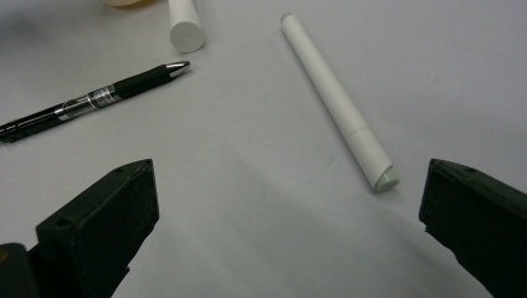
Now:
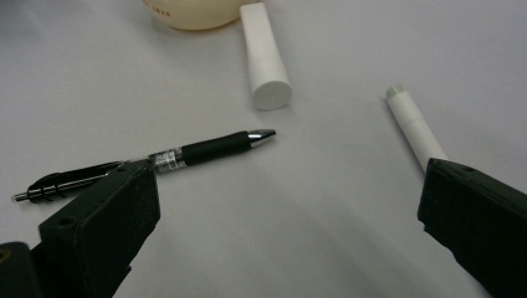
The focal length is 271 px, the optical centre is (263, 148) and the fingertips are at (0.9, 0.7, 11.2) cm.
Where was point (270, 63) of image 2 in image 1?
[182, 11]
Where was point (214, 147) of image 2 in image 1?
[141, 80]
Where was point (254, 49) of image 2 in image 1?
[173, 4]
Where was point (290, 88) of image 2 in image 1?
[202, 30]
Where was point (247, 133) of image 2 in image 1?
[166, 65]
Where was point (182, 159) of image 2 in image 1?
[115, 93]
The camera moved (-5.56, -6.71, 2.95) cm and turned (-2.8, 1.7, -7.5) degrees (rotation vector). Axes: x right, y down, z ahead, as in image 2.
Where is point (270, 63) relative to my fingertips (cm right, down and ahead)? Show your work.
Match in image 1: (182, 11)
Lens distortion: small
Corrected for the turn = (182, 11) rotated by (2.8, -1.7, 7.5) degrees = (191, -18)
Disparity in y = -18 − 63 = -81 px
Pixels from centre = -18 − 148 = -166 px
Depth = (focal length × move down − pixels from centre × move ahead) ÷ disparity = (271 × (-6.71) − (-166) × 2.95) ÷ (-81) = (-1818.41 − (-489.7)) ÷ (-81) = -1328.71 ÷ (-81) = 16.4 cm
Right of the camera = (x − centre x) × depth ÷ focal length = (270 − 263) × 16.4 ÷ 271 = 0.4 cm
Down from the camera = (y − centre y) × depth ÷ focal length = (63 − 148) × 16.4 ÷ 271 = -5.1 cm
From the fingertips = (right, down, depth) − fingertips = (0.4, -5.1, 16.4) − (0.9, 0.7, 11.2) = (-0.5, -5.8, 5.2) cm
Would closing now pinch that exact spot? no
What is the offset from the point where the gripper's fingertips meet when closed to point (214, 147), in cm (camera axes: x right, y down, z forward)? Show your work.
Match in image 1: (141, 80)
Lens distortion: small
Corrected for the turn = (141, 80) rotated by (2.8, -1.7, 7.5) degrees = (140, 48)
Disparity in y = 48 − 147 = -99 px
Pixels from centre = 48 − 148 = -100 px
Depth = (focal length × move down − pixels from centre × move ahead) ÷ disparity = (271 × (-6.71) − (-100) × 2.95) ÷ (-99) = (-1818.41 − (-295)) ÷ (-99) = -1523.41 ÷ (-99) = 15.4 cm
Right of the camera = (x − centre x) × depth ÷ focal length = (214 − 263) × 15.4 ÷ 271 = -2.8 cm
Down from the camera = (y − centre y) × depth ÷ focal length = (147 − 148) × 15.4 ÷ 271 = -0.1 cm
From the fingertips = (right, down, depth) − fingertips = (-2.8, -0.1, 15.4) − (0.9, 0.7, 11.2) = (-3.7, -0.8, 4.2) cm
Would closing now pinch that exact spot? no
